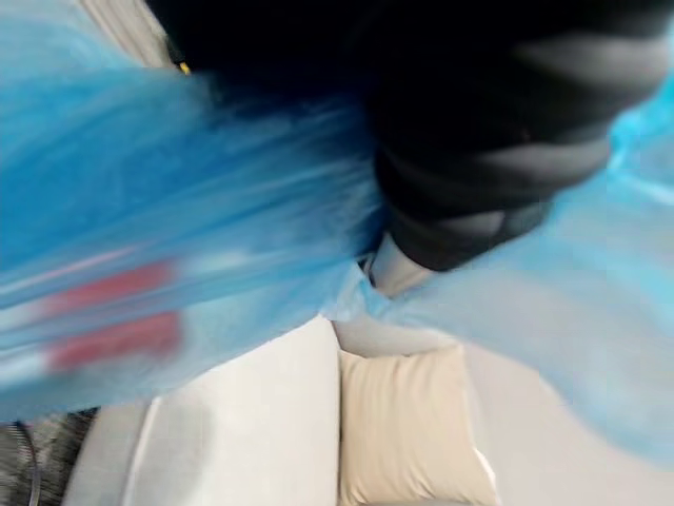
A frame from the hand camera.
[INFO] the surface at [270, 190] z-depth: 76 millimeters
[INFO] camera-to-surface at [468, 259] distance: 81 millimeters
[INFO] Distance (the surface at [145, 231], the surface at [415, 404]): 760 millimeters
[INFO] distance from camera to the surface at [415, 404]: 729 millimeters
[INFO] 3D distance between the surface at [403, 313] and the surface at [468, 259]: 43 millimeters
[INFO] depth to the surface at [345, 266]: 97 millimeters
